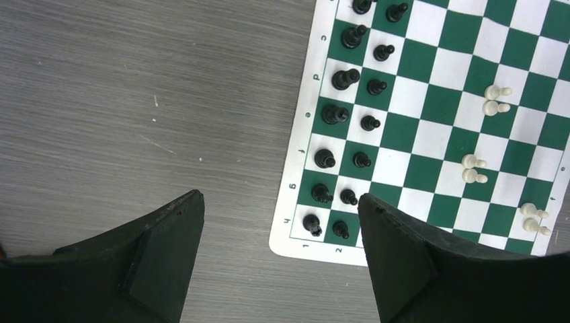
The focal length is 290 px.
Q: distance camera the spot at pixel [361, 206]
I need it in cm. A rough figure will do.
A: 14 centimeters
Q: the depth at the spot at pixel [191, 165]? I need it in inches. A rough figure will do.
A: 11 inches
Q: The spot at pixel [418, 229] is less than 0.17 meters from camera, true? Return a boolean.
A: true
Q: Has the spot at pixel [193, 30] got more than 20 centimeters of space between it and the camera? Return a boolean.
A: true
